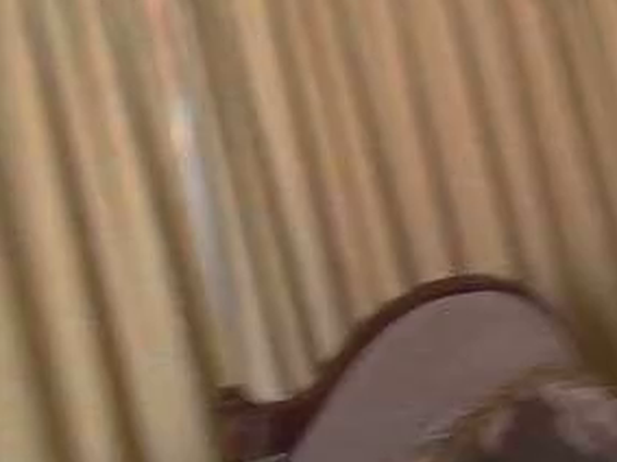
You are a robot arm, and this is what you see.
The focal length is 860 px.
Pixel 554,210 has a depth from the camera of 2.624 meters.
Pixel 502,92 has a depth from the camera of 2.643 meters.
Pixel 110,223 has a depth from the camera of 2.188 meters.
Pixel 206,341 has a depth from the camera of 2.202 meters.
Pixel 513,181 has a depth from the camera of 2.598 meters.
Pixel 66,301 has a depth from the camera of 2.130 meters.
